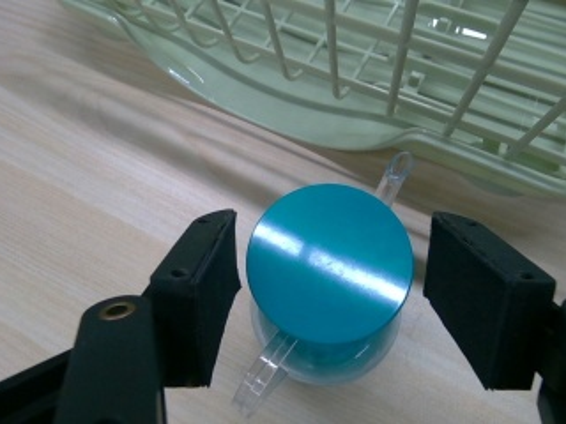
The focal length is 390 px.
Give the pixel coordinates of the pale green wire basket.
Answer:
(416, 80)

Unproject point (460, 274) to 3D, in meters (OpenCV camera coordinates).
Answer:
(0.040, 0.014, 0.085)

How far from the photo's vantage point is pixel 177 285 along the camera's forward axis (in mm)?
70

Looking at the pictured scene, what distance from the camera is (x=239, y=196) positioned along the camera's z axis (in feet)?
0.78

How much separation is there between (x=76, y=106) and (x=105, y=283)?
0.432 ft

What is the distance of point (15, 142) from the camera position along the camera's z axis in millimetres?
267

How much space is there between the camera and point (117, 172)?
0.824 ft

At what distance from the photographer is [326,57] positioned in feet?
0.79

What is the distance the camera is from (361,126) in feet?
0.75

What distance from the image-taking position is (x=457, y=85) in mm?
216

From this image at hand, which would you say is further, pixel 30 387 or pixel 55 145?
pixel 55 145

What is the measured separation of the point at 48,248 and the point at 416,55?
251 mm

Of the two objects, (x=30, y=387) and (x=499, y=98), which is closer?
(x=30, y=387)

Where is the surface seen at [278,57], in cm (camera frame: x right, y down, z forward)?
(-0.2, -7.8, 19.2)

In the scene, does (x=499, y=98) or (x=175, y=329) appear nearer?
(x=175, y=329)

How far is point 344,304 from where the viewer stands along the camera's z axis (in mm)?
90

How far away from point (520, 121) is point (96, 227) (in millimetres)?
258

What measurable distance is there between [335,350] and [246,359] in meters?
0.13

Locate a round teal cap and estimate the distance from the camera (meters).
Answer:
(329, 262), 0.086 meters
